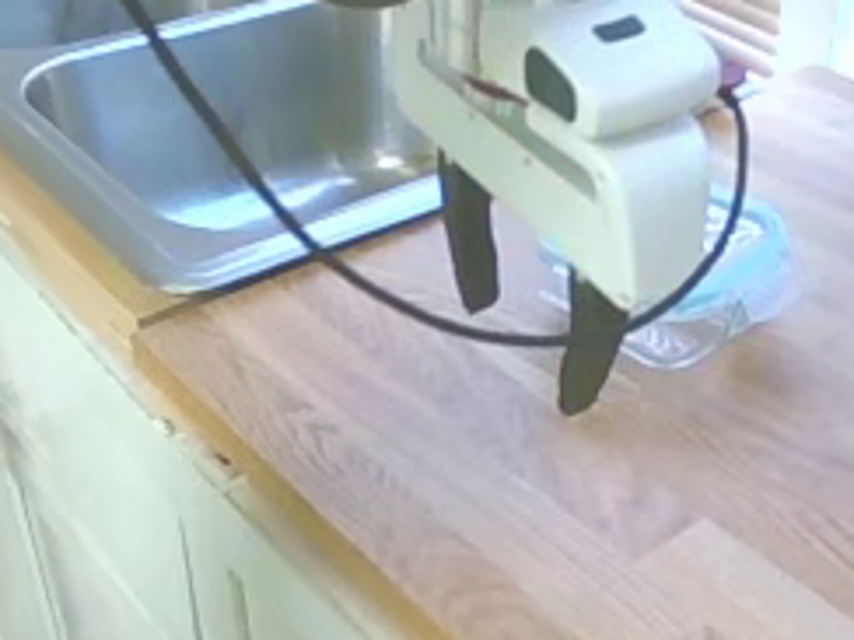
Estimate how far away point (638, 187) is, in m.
0.527
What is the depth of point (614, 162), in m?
0.523
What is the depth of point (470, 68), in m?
0.556
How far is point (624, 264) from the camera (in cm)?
54.1
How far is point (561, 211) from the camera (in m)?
0.577
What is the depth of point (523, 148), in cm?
58.9
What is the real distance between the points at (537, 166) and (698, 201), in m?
0.076
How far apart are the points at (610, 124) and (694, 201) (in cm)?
5.5
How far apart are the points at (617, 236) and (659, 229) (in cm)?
1.7
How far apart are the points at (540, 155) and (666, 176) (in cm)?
7.0
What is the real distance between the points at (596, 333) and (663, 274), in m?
0.076
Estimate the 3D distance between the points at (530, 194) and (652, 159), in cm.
8.2
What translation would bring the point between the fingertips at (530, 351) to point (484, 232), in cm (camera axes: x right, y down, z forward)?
-2.2, -5.9, -0.2
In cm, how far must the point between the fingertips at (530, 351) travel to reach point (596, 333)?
7.6
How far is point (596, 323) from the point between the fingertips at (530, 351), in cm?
8.2
